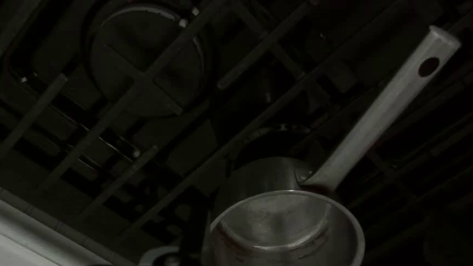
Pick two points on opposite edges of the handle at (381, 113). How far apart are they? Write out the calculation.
Actual size: about 14.7 cm
Endpoints: (321, 187), (447, 33)
Size in pixels = sqrt((447 - 321)^2 + (187 - 33)^2) = 199 px
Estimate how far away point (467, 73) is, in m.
0.37
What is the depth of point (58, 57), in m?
0.38
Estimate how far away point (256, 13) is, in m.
0.33
